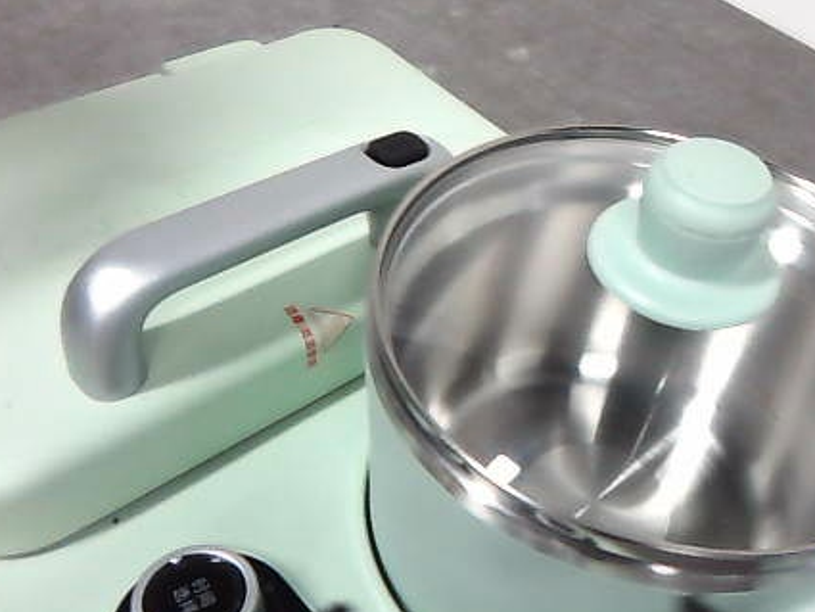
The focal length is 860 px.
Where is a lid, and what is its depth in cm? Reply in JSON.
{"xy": [704, 380], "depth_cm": 26.1}
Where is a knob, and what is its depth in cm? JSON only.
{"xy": [198, 605], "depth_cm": 23.4}
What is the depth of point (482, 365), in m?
0.271
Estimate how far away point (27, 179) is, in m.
0.315
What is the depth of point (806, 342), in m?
0.249
